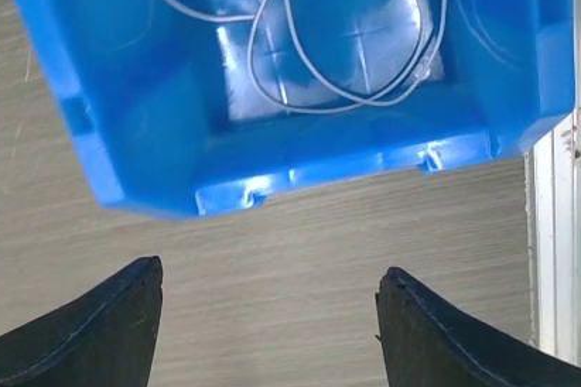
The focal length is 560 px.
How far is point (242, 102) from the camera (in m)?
0.28
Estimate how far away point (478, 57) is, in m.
0.22
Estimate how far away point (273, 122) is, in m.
0.28
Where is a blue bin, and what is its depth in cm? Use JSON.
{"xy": [149, 82], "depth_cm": 21.9}
